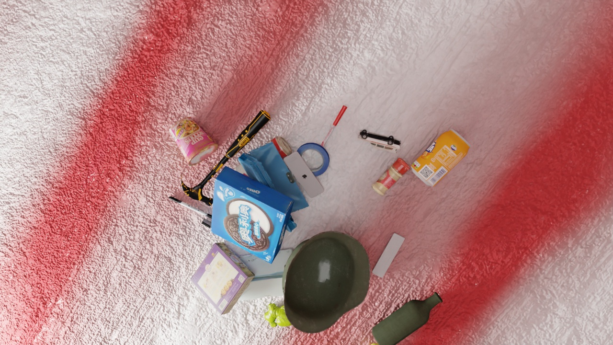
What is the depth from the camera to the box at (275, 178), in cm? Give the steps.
Opposite edges: (255, 148), (295, 227)
Real size across the view ~ 23.2 cm
Size in the image = sqrt((295 - 255)**2 + (227 - 148)**2) = 89 px
Focal length ~ 440 px
Distance from the camera = focal length * real size / size in the image = 440 * 23.2 / 89 = 114.7 cm
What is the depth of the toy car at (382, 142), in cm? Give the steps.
Opposite edges: (359, 133), (400, 147)
Real size across the view ~ 11.3 cm
Size in the image = sqrt((400 - 359)**2 + (147 - 133)**2) = 43 px
Distance from the camera = focal length * real size / size in the image = 440 * 11.3 / 43 = 115.6 cm
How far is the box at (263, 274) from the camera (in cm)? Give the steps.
Opposite edges: (239, 256), (289, 256)
Real size across the view ~ 14.1 cm
Size in the image = 289 - 239 = 50 px
Distance from the camera = focal length * real size / size in the image = 440 * 14.1 / 50 = 124.1 cm
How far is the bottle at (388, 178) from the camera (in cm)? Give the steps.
Opposite edges: (375, 191), (405, 162)
Real size across the view ~ 11.1 cm
Size in the image = sqrt((405 - 375)**2 + (191 - 162)**2) = 42 px
Distance from the camera = focal length * real size / size in the image = 440 * 11.1 / 42 = 116.3 cm
